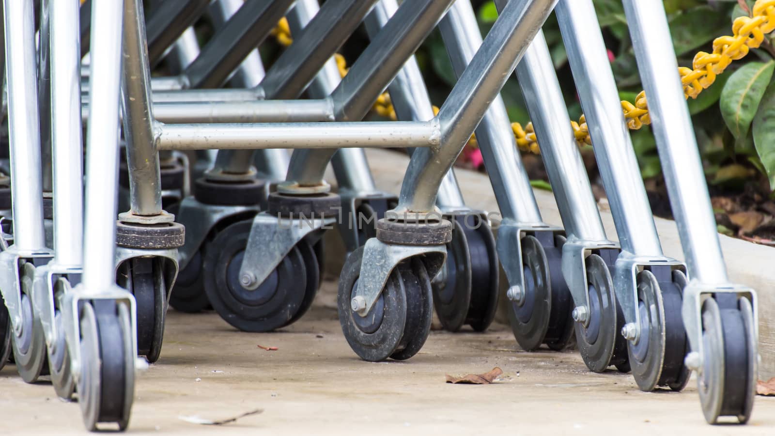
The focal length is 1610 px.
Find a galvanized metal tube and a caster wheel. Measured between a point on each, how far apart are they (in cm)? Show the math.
Galvanized metal tube: pixel (299, 134), depth ≈ 167.2 cm
Caster wheel: pixel (105, 364), depth ≈ 143.4 cm
Gap across the image ≈ 27.0 cm
Depth gap = 167.2 - 143.4 = 23.8 cm
Straight-line distance = √(gap across the image² + depth gap²) = √(27.0² + 23.8²) = 36.0 cm
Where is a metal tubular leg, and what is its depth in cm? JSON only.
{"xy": [559, 143], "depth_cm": 181.5}
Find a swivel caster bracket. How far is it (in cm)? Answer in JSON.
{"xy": [274, 244], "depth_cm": 200.6}
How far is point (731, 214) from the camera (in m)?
2.27
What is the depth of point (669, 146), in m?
1.55
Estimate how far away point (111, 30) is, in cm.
150.1
